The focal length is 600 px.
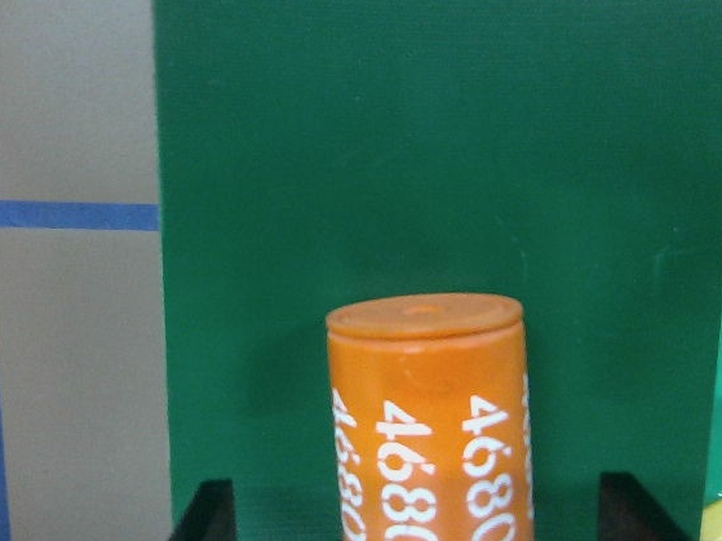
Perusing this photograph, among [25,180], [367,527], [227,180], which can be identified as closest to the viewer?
[367,527]

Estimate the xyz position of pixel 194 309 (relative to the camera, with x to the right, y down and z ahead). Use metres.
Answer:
(-0.043, 0.010, 0.157)

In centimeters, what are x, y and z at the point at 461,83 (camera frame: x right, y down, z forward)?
(2.5, -4.7, 15.1)

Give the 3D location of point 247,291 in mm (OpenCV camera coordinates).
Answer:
(-30, 5, 157)

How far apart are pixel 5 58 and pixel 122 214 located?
0.069 meters

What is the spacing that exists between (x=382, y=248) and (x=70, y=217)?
0.133m

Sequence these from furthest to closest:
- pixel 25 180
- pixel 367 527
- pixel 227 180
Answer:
pixel 25 180
pixel 227 180
pixel 367 527

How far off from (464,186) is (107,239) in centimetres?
14.1

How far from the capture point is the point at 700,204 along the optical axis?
15.4 cm

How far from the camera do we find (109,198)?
0.224 m

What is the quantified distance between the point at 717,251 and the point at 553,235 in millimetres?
43

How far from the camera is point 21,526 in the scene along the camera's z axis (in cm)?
24.1

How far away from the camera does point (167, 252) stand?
154 mm

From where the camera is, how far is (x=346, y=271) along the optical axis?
15.7cm

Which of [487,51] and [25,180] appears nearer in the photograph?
[487,51]

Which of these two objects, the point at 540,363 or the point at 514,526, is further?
the point at 540,363

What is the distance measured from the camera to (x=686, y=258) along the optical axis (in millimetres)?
156

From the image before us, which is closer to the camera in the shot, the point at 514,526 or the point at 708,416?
the point at 514,526

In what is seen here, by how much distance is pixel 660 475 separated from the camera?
0.539 feet

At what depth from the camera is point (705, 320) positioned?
15.8cm

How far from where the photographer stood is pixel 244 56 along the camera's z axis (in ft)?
0.491

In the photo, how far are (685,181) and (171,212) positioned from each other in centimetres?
13.2

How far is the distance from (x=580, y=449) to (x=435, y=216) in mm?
76
